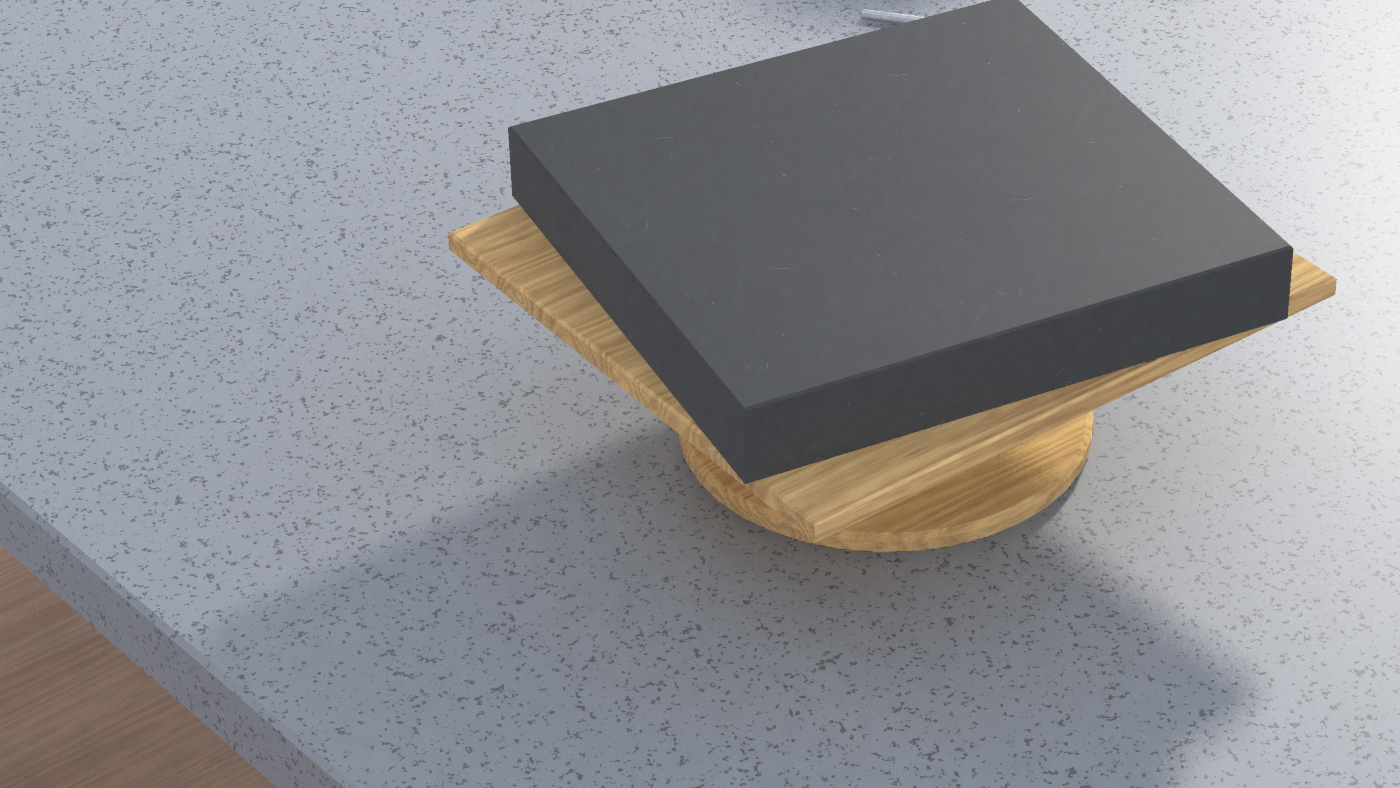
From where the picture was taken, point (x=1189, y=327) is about 113.3 centimeters away.
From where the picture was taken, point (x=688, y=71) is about 141.7 centimeters away.
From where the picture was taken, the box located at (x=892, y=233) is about 114.5 centimeters away.
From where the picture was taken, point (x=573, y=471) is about 121.2 centimeters away.
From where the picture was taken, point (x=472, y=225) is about 120.5 centimeters away.
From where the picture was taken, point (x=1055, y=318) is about 110.7 centimeters away.
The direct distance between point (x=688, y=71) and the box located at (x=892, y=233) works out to 28.9 centimeters.
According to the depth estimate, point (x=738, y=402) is 107.5 centimeters from the camera.
